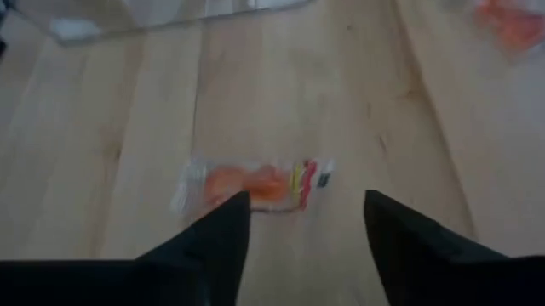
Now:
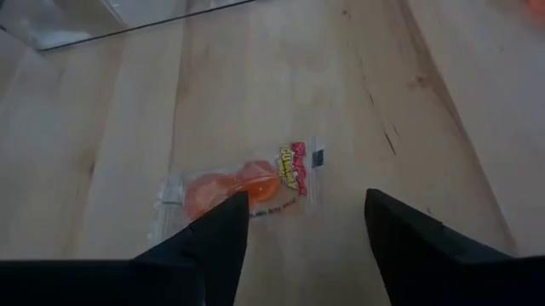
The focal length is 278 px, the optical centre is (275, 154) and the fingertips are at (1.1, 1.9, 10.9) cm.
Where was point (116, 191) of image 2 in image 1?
[141, 176]
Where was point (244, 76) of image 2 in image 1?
[257, 81]
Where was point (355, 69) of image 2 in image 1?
[355, 81]
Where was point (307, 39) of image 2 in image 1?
[315, 50]
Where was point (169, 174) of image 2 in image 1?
[189, 163]
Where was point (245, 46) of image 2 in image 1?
[259, 53]
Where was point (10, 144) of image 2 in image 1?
[35, 129]
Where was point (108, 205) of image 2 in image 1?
[134, 187]
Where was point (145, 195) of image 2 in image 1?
[167, 182]
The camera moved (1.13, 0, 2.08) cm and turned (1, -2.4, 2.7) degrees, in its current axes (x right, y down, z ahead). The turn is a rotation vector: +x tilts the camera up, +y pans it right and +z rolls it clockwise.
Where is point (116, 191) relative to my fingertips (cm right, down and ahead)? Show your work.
In image 1: (141, 176)
Lens distortion: small
Without the rotation = (141, 176) rotated by (-1, 2.4, -2.7) degrees = (156, 186)
Parallax in x = 156 − 116 = 40 px
Pixels from centre = 156 − 275 = -119 px
Depth = (focal length × move right − pixels from centre × move ahead) / parallax = (278 × 1.13 − (-119) × 2.08) / 40 = (314.14 − (-247.52)) / 40 = 561.66 / 40 = 14.0 cm
Right of the camera = (x − centre x) × depth / focal length = (116 − 275) × 14.0 / 278 = -8.0 cm
Down from the camera = (y − centre y) × depth / focal length = (191 − 154) × 14.0 / 278 = 1.9 cm
Offset = (right, down, depth) − fingertips = (-8.0, 1.9, 14.0) − (1.1, 1.9, 10.9) = (-9.1, 0.0, 3.1) cm
Between the fingers? no
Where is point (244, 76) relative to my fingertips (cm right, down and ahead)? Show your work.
In image 1: (257, 81)
Lens distortion: small
Without the rotation = (257, 81) rotated by (-1, 2.4, -2.7) degrees = (265, 87)
Parallax in x = 265 − 244 = 21 px
Pixels from centre = 265 − 275 = -10 px
Depth = (focal length × move right − pixels from centre × move ahead) / parallax = (278 × 1.13 − (-10) × 2.08) / 21 = (314.14 − (-20.8)) / 21 = 334.94 / 21 = 15.9 cm
Right of the camera = (x − centre x) × depth / focal length = (244 − 275) × 15.9 / 278 = -1.8 cm
Down from the camera = (y − centre y) × depth / focal length = (76 − 154) × 15.9 / 278 = -4.5 cm
Offset = (right, down, depth) − fingertips = (-1.8, -4.5, 15.9) − (1.1, 1.9, 10.9) = (-2.9, -6.4, 5.0) cm
Between the fingers? no
